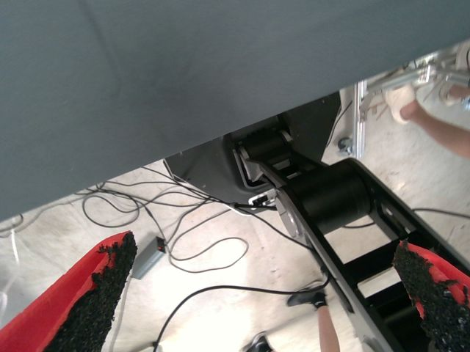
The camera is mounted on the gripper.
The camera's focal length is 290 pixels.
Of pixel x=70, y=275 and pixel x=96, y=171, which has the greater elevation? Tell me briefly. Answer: It's pixel x=70, y=275.
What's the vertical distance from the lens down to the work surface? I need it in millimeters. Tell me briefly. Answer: The camera is at 215 millimeters.
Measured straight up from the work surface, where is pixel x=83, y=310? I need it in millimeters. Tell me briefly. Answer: Its height is 166 millimeters.
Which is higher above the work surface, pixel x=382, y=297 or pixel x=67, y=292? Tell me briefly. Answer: Pixel x=67, y=292 is higher.
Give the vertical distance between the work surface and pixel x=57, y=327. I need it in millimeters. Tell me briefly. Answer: It's 171 millimeters up.
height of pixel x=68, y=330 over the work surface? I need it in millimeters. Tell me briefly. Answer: It's 170 millimeters up.
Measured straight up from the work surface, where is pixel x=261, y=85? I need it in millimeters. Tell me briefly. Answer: Its height is 0 millimeters.
